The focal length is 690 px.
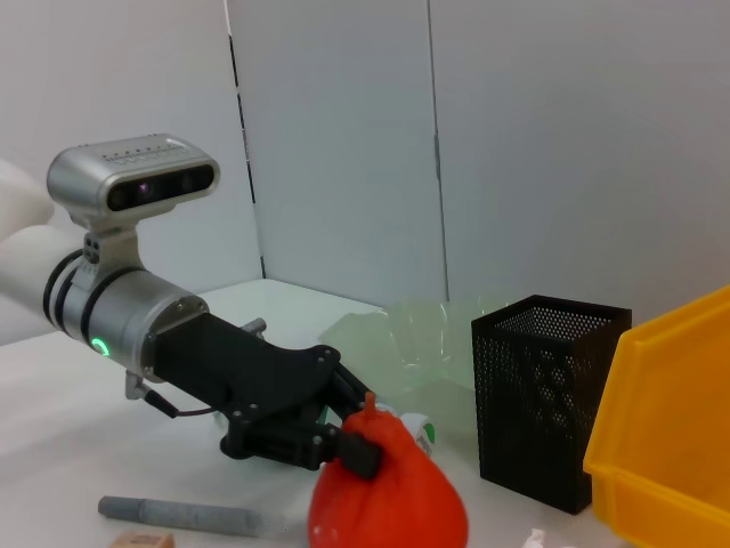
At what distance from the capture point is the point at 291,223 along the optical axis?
100.0cm

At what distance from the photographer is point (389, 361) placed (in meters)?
0.632

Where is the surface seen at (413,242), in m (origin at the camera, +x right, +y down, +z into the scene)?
(0.047, -0.039, 0.800)

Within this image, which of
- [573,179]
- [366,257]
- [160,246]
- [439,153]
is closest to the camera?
[573,179]

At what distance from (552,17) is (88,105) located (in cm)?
60.5

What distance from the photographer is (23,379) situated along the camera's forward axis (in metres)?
0.741

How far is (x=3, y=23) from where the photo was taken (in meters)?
0.824

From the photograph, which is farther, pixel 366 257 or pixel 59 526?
pixel 366 257

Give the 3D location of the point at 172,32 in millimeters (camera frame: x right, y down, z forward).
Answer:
(-274, -333, 955)

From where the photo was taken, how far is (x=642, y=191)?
56.3cm

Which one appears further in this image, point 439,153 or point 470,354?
point 439,153

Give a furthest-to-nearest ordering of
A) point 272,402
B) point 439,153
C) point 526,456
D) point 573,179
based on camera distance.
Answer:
1. point 439,153
2. point 573,179
3. point 526,456
4. point 272,402

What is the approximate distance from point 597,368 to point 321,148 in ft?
1.883

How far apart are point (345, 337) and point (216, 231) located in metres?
0.481

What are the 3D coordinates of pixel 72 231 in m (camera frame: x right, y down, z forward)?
(-0.392, -0.058, 0.909)

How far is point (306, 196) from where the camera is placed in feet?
3.130

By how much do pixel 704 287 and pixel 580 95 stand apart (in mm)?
186

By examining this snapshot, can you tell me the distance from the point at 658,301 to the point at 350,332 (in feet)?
0.866

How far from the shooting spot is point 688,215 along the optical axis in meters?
0.539

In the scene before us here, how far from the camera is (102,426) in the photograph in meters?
0.609

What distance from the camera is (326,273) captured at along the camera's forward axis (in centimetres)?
95.9

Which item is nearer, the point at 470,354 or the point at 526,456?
the point at 526,456

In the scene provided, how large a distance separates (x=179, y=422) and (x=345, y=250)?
0.376m
